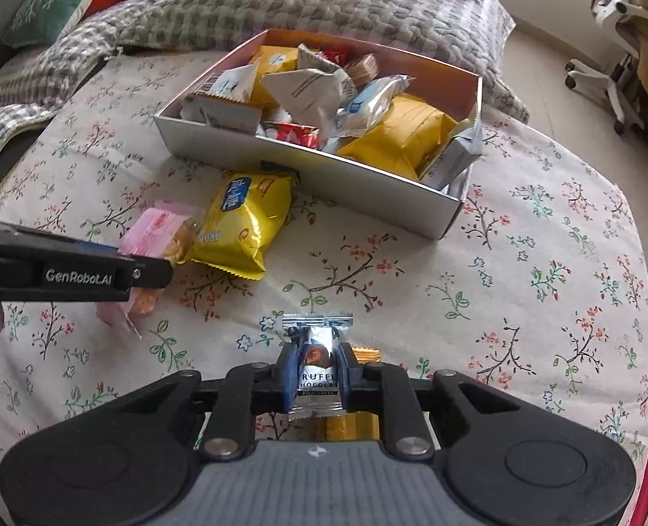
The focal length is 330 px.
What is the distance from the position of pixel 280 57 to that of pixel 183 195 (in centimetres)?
16.6

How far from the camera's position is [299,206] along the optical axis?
23.5cm

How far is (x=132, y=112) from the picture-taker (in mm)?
300

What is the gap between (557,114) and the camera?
917mm

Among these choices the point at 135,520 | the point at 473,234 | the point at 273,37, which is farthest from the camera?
the point at 273,37

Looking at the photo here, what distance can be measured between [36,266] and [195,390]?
67mm

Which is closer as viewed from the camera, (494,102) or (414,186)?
(414,186)

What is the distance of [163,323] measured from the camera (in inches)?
7.62

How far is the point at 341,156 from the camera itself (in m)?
0.225

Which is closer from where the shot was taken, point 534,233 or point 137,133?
point 534,233

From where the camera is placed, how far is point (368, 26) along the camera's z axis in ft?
0.982

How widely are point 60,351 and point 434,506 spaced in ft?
0.852

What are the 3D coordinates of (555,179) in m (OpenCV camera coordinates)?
(0.246, -0.091, 0.274)

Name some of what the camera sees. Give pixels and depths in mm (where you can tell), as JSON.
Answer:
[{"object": "flowered cloth", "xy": [516, 285], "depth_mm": 213}, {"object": "silver chocolate packet", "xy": [318, 372], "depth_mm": 123}, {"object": "orange wrapper", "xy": [365, 355]}]

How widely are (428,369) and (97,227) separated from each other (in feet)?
0.918

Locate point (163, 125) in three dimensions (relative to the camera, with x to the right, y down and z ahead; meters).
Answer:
(-0.134, -0.117, 0.232)

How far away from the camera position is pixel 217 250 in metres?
0.196

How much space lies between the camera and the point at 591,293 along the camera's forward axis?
213 millimetres
